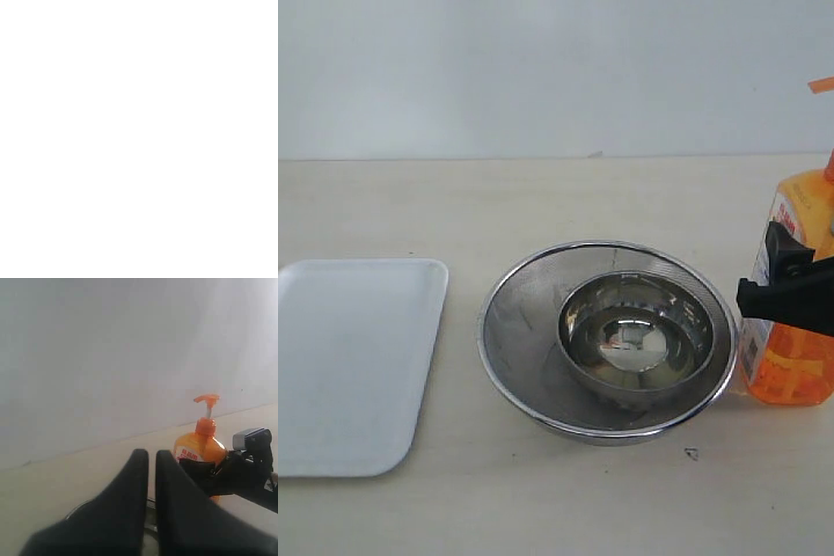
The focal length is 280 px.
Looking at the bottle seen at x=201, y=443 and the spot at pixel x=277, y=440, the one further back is the spot at pixel x=277, y=440.
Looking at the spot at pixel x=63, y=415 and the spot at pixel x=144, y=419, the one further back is the spot at pixel x=144, y=419.
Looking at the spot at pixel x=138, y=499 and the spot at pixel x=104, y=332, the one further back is the spot at pixel x=104, y=332.
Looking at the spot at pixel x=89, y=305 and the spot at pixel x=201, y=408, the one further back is the spot at pixel x=201, y=408.
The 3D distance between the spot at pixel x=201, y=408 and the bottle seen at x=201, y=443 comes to 72.2 cm.
